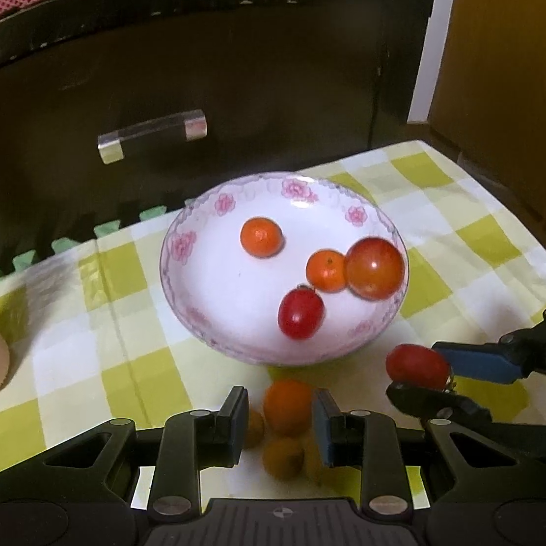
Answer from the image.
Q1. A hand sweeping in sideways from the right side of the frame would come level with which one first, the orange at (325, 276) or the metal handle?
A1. the orange

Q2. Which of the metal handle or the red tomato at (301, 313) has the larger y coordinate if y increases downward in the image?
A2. the red tomato

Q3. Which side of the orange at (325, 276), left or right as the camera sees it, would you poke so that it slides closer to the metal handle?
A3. right

